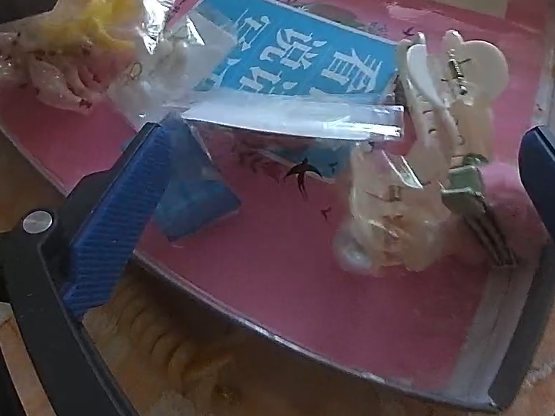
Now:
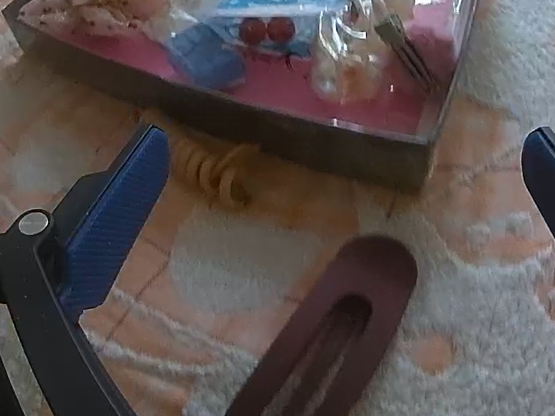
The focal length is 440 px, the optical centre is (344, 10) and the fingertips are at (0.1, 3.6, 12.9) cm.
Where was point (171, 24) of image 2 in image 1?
[141, 98]
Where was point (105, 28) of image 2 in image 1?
[53, 99]
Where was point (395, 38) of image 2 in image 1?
[469, 208]
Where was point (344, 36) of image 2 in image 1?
[389, 185]
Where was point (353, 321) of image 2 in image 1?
out of view
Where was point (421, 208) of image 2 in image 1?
out of view
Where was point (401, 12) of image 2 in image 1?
[478, 143]
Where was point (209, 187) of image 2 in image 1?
[183, 383]
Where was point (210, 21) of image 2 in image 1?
[192, 111]
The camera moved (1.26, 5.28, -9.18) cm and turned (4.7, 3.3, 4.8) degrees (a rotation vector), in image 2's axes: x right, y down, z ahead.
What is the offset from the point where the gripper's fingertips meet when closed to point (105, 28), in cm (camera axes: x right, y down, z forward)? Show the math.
Match in image 1: (53, 99)
Lens distortion: too large to triangulate
Depth by eye ≈ 24.4 cm
Right of the camera ≈ -14.8 cm
Down from the camera ≈ 1.2 cm
Offset = (right, down, depth) - fingertips = (-14.8, 1.2, 24.4) - (0.1, 3.6, 12.9) = (-14.9, -2.4, 11.5) cm
If I closed now, would that point be between the fingertips? no
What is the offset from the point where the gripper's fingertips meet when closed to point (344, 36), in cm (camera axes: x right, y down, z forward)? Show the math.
Match in image 1: (389, 185)
Lens distortion: small
Corrected for the turn = (389, 185) rotated by (-4.7, -3.3, -4.8) degrees = (381, 224)
Parallax in y = 224 - 36 = 188 px
Pixels from centre = 224 - 10 = 214 px
Depth = (focal length × move down - pixels from centre × move ahead) / parallax = (440 × 5.28 - 214 × (-9.18)) / 188 = (2323.2 - (-1964.52)) / 188 = 4287.72 / 188 = 22.8 cm
Right of the camera = (x - centre x) × depth / focal length = (344 - 344) × 22.8 / 440 = 0.0 cm
Down from the camera = (y - centre y) × depth / focal length = (36 - 10) × 22.8 / 440 = 1.3 cm
Offset = (right, down, depth) - fingertips = (0.0, 1.3, 22.8) - (0.1, 3.6, 12.9) = (-0.1, -2.3, 9.9) cm
If I closed now, would that point be between the fingertips? no
